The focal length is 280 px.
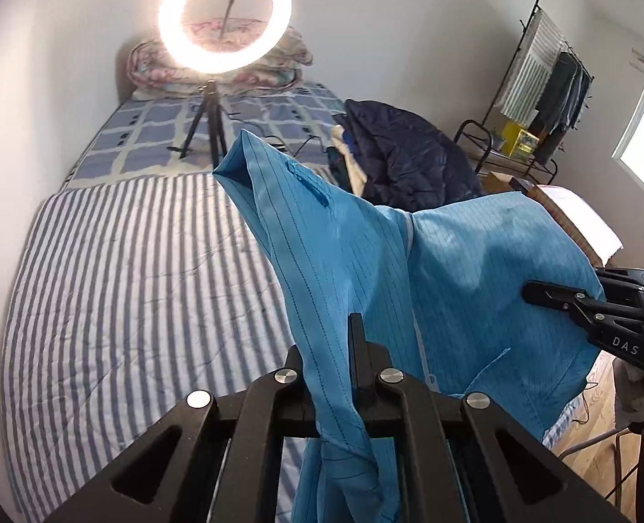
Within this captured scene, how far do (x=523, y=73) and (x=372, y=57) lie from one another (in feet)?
3.63

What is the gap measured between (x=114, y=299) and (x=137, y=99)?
3.027 feet

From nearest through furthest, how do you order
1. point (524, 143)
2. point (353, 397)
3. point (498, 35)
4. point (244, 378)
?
point (353, 397) → point (244, 378) → point (498, 35) → point (524, 143)

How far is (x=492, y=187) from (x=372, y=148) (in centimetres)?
167.6

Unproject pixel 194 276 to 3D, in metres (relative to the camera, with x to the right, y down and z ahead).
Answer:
(-0.179, 0.022, 0.369)

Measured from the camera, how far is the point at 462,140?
6.299ft

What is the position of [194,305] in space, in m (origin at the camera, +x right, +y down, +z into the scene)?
(-0.167, 0.058, 0.341)

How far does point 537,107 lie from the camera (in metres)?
1.51

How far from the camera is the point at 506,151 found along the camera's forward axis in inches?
70.06

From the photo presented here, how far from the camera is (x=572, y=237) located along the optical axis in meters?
1.16

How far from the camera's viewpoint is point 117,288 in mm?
318

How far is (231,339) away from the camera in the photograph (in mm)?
323

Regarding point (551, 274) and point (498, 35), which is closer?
point (551, 274)

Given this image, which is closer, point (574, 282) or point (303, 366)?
point (303, 366)

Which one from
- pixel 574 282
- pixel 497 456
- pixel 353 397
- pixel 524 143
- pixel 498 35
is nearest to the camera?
pixel 497 456

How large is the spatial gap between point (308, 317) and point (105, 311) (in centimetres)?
34.6

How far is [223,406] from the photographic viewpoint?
0.234ft

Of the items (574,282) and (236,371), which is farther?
(236,371)

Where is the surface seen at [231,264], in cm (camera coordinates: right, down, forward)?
(-13.2, 0.5, 40.0)

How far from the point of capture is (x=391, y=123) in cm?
53.5

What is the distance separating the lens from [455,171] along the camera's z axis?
0.50 metres

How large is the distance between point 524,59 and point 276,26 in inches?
73.38

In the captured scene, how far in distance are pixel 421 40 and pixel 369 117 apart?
150.6cm
